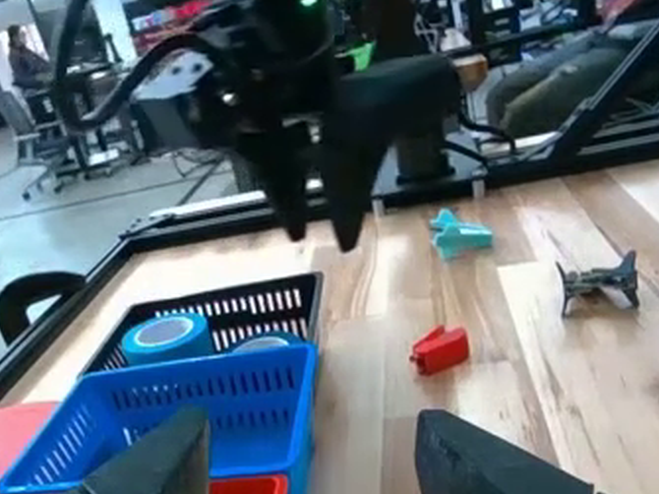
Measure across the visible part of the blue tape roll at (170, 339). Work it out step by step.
Real size ~ 6.4 cm
Opposite edges: (122, 344), (209, 332)
Size in pixels = sqrt((209 - 122)**2 + (344 - 332)**2) = 88 px
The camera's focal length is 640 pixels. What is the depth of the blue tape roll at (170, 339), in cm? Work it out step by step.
Depth = focal length * real size / size in pixels = 640 * 6.4 / 88 = 46.5 cm
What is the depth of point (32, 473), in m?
0.336
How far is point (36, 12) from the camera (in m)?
4.662
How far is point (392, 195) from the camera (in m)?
0.742
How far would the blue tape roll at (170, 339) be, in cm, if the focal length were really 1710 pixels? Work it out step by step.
Depth = focal length * real size / size in pixels = 1710 * 6.4 / 88 = 124.4 cm
